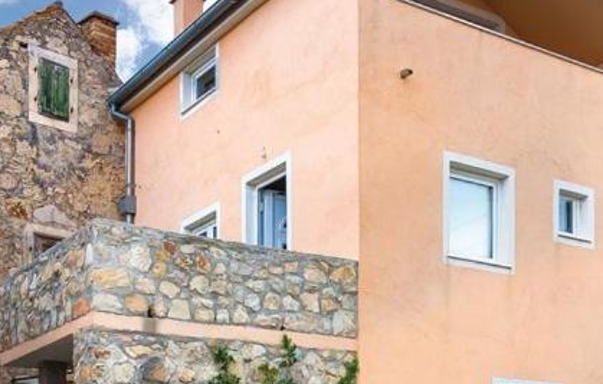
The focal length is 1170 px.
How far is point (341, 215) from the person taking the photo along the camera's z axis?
456 inches

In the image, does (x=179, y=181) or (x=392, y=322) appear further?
(x=179, y=181)

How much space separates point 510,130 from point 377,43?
1.95m

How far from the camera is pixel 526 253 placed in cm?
1250

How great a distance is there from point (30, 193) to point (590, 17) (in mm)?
7430

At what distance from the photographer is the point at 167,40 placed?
1643 cm

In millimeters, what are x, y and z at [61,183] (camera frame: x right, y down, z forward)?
(-3096, -103, 15765)

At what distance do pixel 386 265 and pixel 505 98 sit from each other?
2.55 metres

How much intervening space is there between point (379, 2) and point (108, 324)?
4.27 metres

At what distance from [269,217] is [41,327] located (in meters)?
3.10

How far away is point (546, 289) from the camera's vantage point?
12.6 meters

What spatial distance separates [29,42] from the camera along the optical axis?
1580 centimetres

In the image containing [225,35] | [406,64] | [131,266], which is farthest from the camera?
[225,35]

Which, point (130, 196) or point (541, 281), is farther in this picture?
point (130, 196)

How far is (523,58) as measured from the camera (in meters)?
13.0

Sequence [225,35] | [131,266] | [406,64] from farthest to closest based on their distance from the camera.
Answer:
[225,35] > [406,64] > [131,266]

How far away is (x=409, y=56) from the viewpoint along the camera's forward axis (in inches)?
472

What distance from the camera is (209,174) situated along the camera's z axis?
14383mm

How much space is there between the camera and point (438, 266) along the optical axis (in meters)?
11.9

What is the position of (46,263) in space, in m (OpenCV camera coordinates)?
(-2.37, 0.68, 11.36)

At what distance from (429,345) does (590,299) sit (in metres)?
2.45

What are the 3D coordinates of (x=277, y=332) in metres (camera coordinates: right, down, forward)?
(-0.22, 1.29, 10.76)
